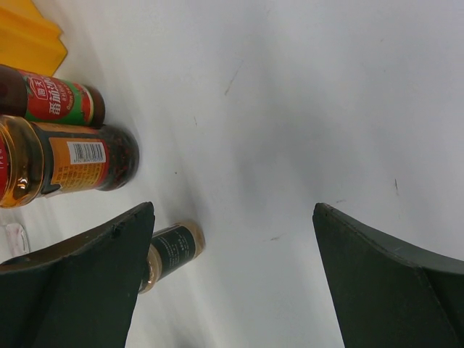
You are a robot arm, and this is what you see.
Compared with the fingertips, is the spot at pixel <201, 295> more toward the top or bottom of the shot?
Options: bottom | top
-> bottom
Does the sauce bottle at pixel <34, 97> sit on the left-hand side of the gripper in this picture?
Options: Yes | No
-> Yes
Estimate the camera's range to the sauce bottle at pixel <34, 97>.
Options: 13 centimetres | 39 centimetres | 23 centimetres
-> 23 centimetres
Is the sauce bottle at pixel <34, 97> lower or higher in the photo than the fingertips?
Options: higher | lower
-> higher
